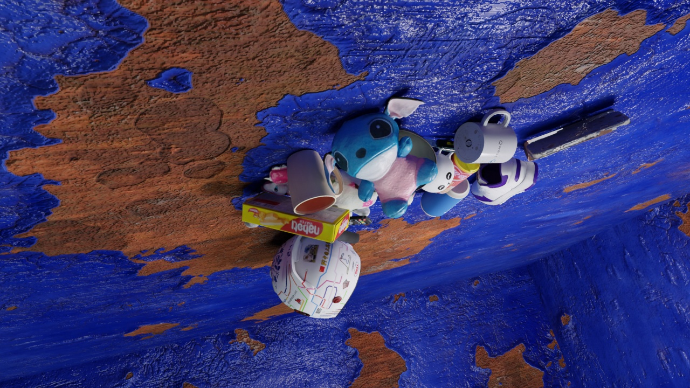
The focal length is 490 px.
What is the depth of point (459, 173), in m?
1.120
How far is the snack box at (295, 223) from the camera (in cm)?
100.0
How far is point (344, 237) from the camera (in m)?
1.194
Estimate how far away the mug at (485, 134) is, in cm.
101.1
